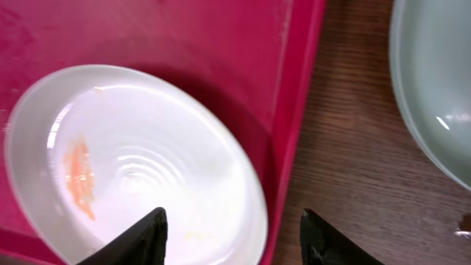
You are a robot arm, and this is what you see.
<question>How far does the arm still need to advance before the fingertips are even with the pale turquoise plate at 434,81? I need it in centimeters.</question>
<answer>4.4 cm in the pointing direction.</answer>
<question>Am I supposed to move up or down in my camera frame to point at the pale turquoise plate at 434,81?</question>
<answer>Shift up, then it points at the pale turquoise plate at 434,81.</answer>
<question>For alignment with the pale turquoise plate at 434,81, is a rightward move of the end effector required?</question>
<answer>Yes.</answer>
